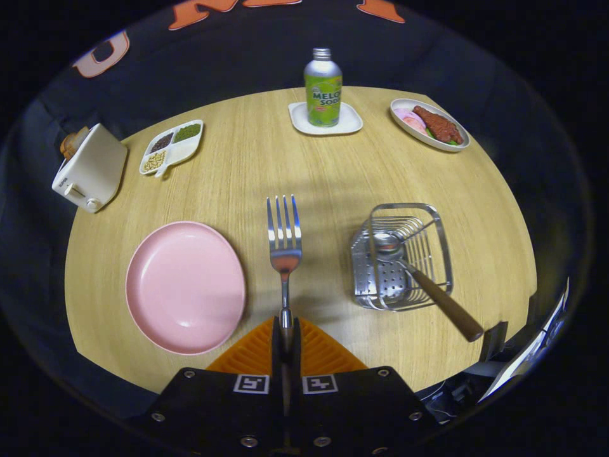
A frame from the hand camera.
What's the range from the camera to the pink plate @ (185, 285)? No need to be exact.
The camera is 0.25 meters from the pink plate @ (185, 285).
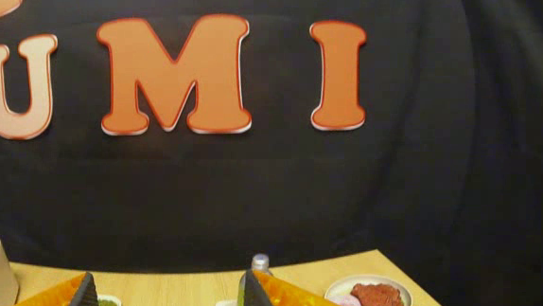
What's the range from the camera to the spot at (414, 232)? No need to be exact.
The camera is 0.99 meters from the spot at (414, 232).
